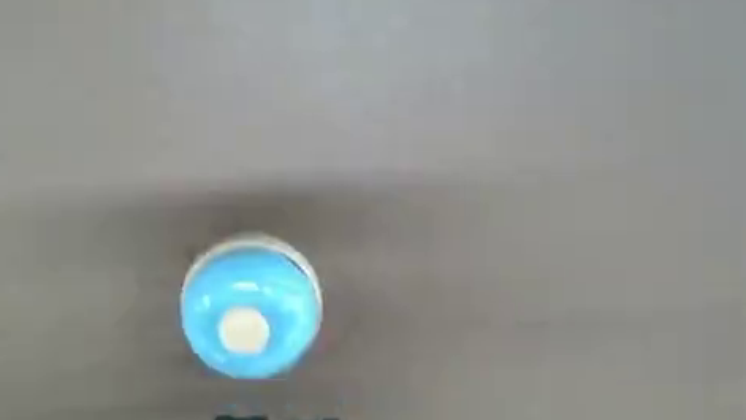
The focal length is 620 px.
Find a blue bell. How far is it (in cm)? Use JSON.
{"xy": [251, 328], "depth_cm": 24.9}
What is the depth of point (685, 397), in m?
0.301
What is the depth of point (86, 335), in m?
0.288
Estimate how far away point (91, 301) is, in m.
0.285
